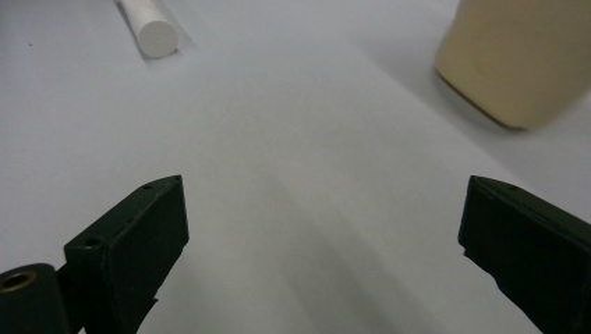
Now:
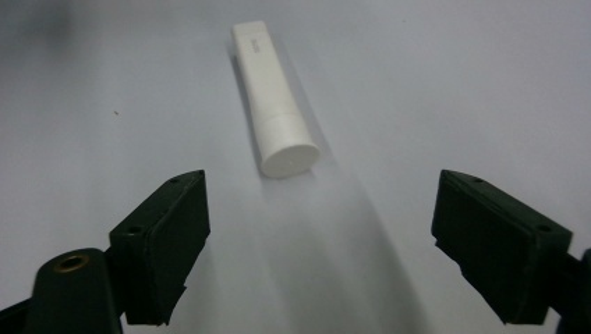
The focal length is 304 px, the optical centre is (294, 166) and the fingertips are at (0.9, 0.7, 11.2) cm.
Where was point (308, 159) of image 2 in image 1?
[172, 38]
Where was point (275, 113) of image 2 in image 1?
[141, 10]
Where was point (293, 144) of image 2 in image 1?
[152, 20]
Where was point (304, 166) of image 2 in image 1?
[172, 45]
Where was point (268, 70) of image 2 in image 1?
out of view
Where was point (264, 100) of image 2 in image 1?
[133, 6]
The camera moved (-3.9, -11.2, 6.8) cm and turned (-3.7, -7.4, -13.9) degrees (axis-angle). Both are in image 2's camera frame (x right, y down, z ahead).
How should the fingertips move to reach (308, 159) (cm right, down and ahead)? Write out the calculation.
In image 1: (172, 38)
Lens distortion: small
Corrected for the turn = (172, 38) rotated by (3.7, 7.4, 13.9) degrees = (248, -2)
Disparity in y = -2 - 159 = -161 px
Pixels from centre = -2 - 166 = -168 px
Depth = (focal length × move down - pixels from centre × move ahead) / disparity = (304 × (-11.2) - (-168) × 6.8) / (-161) = (-3404.8 - (-1142.4)) / (-161) = -2262.4 / (-161) = 14.1 cm
Right of the camera = (x - centre x) × depth / focal length = (308 - 294) × 14.1 / 304 = 0.6 cm
Down from the camera = (y - centre y) × depth / focal length = (159 - 166) × 14.1 / 304 = -0.3 cm
From the fingertips = (right, down, depth) - fingertips = (0.6, -0.3, 14.1) - (0.9, 0.7, 11.2) = (-0.3, -1.0, 2.9) cm
If I closed now, would that point be between the fingertips? no
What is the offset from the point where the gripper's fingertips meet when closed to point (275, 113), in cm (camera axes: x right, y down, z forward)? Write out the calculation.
In image 1: (141, 10)
Lens distortion: small
Corrected for the turn = (141, 10) rotated by (3.7, 7.4, 13.9) degrees = (225, -35)
Disparity in y = -35 - 113 = -148 px
Pixels from centre = -35 - 166 = -201 px
Depth = (focal length × move down - pixels from centre × move ahead) / disparity = (304 × (-11.2) - (-201) × 6.8) / (-148) = (-3404.8 - (-1366.8)) / (-148) = -2038 / (-148) = 13.8 cm
Right of the camera = (x - centre x) × depth / focal length = (275 - 294) × 13.8 / 304 = -0.9 cm
Down from the camera = (y - centre y) × depth / focal length = (113 - 166) × 13.8 / 304 = -2.4 cm
From the fingertips = (right, down, depth) - fingertips = (-0.9, -2.4, 13.8) - (0.9, 0.7, 11.2) = (-1.8, -3.1, 2.6) cm
If I closed now, would that point be between the fingertips? no
